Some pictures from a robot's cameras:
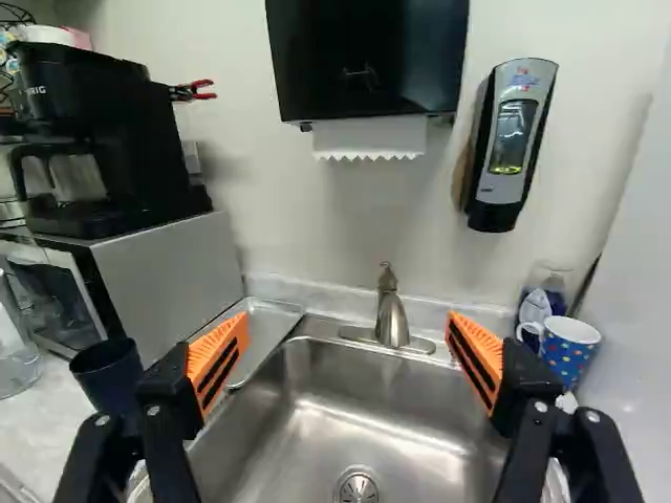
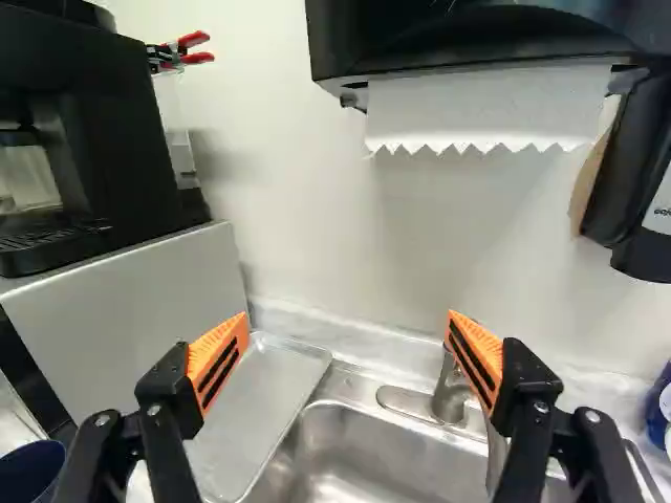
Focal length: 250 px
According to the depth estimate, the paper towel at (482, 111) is 0.208 m from the camera.
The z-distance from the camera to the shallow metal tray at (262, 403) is 0.497 m.
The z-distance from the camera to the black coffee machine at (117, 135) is 0.361 m.
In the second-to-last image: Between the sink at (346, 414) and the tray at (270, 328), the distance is 0.306 m.
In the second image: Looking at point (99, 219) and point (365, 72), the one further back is point (99, 219).
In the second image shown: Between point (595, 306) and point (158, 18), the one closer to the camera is point (595, 306).
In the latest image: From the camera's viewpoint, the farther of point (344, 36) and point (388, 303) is point (388, 303).
